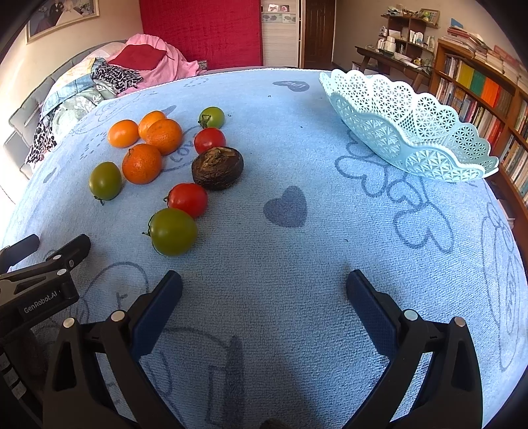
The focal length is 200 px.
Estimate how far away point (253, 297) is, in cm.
10.5
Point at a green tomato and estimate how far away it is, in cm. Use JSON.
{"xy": [173, 231], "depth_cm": 10.5}
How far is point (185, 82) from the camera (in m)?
0.358
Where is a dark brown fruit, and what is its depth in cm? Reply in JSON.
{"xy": [217, 169], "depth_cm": 14.0}
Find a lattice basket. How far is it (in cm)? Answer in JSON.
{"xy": [418, 134], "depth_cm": 19.3}
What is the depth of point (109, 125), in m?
0.250
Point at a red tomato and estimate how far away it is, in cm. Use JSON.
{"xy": [187, 197], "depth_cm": 12.5}
